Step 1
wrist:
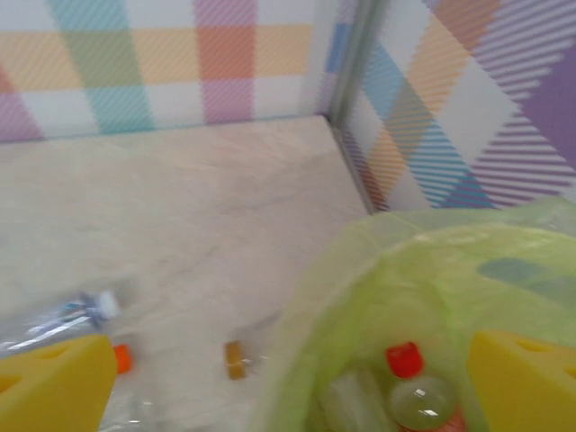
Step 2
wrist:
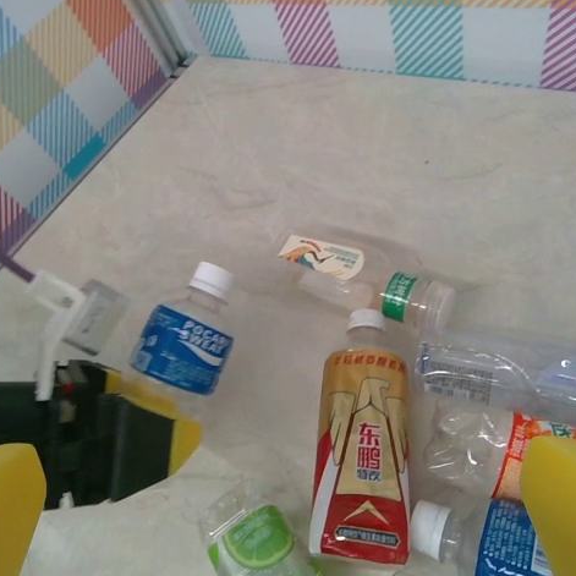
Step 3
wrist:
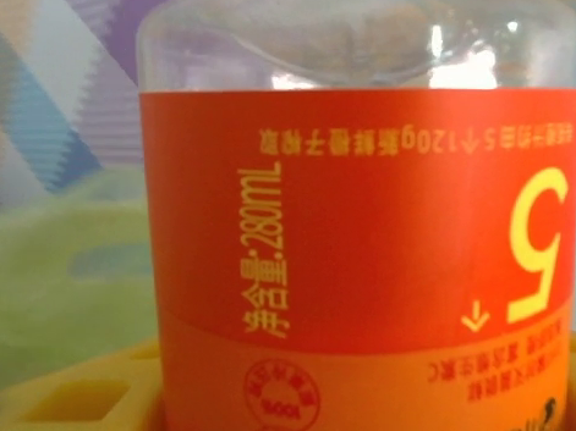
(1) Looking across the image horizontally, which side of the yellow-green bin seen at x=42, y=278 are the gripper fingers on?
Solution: right
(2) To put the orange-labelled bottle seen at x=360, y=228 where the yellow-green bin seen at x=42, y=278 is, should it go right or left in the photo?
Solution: left
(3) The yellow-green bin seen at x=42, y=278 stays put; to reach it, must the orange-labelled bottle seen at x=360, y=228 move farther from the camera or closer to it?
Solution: farther
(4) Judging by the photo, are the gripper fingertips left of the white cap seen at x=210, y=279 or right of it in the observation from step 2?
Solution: right
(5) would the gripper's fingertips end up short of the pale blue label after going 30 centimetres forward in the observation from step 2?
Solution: no
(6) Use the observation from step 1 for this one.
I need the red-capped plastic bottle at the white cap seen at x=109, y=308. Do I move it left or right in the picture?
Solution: left
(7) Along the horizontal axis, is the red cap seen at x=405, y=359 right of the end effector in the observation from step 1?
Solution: yes
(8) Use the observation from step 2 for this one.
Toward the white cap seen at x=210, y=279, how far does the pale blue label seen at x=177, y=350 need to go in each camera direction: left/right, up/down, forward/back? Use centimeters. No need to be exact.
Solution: 2 centimetres right / 5 centimetres up / 3 centimetres forward
